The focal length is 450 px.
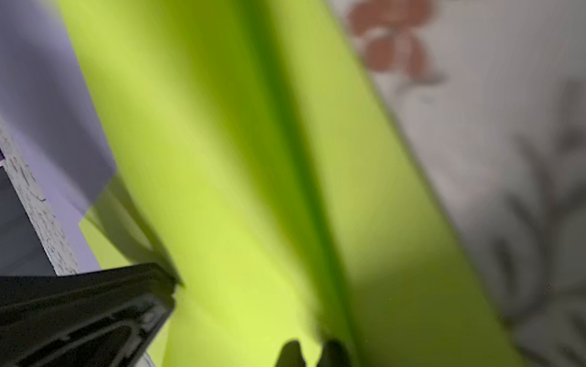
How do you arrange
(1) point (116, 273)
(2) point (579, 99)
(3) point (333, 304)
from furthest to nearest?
(1) point (116, 273)
(3) point (333, 304)
(2) point (579, 99)

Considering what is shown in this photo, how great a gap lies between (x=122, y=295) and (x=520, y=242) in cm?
13.9

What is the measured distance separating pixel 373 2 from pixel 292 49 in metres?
0.017

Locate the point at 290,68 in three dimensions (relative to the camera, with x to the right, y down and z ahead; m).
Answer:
(0.000, -0.016, 0.065)

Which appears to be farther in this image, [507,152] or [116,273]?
[116,273]

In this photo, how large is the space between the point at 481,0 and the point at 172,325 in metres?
0.166

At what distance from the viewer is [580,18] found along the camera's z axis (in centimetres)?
3.4

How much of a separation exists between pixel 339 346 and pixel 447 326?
0.031 meters

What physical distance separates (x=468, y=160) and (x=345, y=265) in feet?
0.116

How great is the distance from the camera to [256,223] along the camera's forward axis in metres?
0.090

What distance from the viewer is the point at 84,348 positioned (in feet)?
0.555

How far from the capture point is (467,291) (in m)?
0.061

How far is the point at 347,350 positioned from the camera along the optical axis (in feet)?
0.301

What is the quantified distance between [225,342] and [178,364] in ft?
0.112

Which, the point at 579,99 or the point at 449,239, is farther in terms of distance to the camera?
the point at 449,239

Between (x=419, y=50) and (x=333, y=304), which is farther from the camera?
(x=333, y=304)

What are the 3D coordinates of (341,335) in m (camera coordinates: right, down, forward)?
(0.010, 0.026, 0.091)

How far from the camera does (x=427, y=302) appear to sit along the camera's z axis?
0.224ft

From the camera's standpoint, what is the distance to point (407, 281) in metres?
0.069

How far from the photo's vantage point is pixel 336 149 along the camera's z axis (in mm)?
67

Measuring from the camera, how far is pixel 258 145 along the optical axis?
0.077 metres

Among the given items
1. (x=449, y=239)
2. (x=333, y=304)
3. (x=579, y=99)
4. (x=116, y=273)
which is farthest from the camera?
(x=116, y=273)

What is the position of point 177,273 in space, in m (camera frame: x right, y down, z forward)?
(-0.040, 0.028, 0.164)
